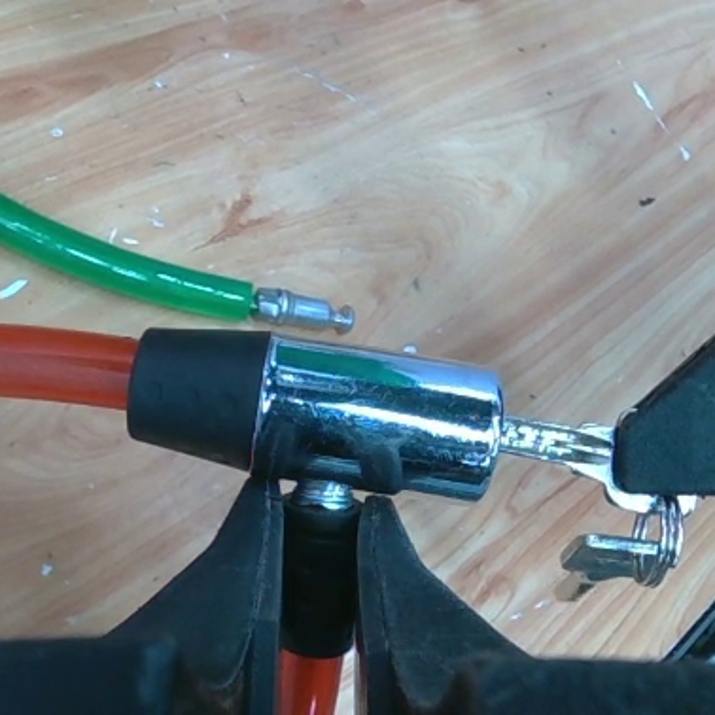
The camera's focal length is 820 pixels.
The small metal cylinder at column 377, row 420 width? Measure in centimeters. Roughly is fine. Roughly 2 cm
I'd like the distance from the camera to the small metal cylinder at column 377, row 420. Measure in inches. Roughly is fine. Roughly 5 in
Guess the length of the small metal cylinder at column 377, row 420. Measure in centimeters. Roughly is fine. Roughly 4 cm
